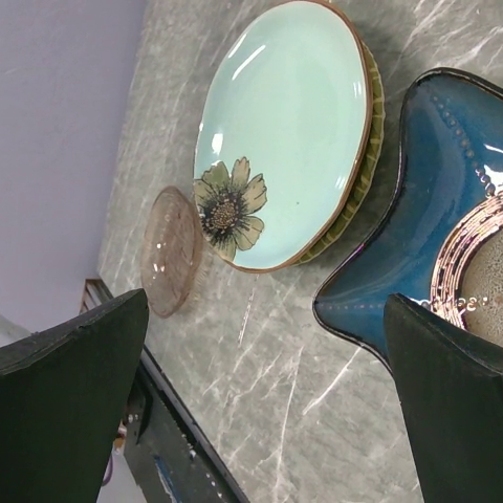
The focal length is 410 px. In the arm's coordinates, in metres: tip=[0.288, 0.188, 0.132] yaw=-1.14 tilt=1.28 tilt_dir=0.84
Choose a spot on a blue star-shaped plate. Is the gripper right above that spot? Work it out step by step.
Blue star-shaped plate: at (475, 140)
Where the gripper would land: (450, 310)
Offset right in the image ≈ 0.033 m
Offset up in the image ≈ 0.079 m
Image right, in the arm's axes = (cos(yaw), sin(yaw)) = (cos(-1.14), sin(-1.14)) = (0.418, -0.909)
Image up, in the arm's axes = (-sin(yaw), cos(yaw)) = (0.909, 0.418)
Move = offset right * image right + offset up * image up = 0.033 * (0.418, -0.909) + 0.079 * (0.909, 0.418) = (0.086, 0.003) m
Goal = tip + move = (0.288, 0.188) + (0.086, 0.003) = (0.374, 0.191) m
Distance to move = sqrt(0.086^2 + 0.003^2) = 0.086 m
Lined up (within 0.02 m)? 0.086 >= 0.02, so no
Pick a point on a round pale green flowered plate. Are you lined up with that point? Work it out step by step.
Round pale green flowered plate: at (286, 117)
Where the gripper would land: (450, 310)
Offset right in the image ≈ -0.103 m
Offset up in the image ≈ 0.147 m
Image right, in the arm's axes = (cos(yaw), sin(yaw)) = (cos(-1.14), sin(-1.14)) = (0.418, -0.909)
Image up, in the arm's axes = (-sin(yaw), cos(yaw)) = (0.909, 0.418)
Move = offset right * image right + offset up * image up = -0.103 * (0.418, -0.909) + 0.147 * (0.909, 0.418) = (0.091, 0.155) m
Goal = tip + move = (0.288, 0.188) + (0.091, 0.155) = (0.379, 0.343) m
Distance to move = sqrt(0.091^2 + 0.155^2) = 0.180 m
Lined up (within 0.02 m)? 0.180 >= 0.02, so no
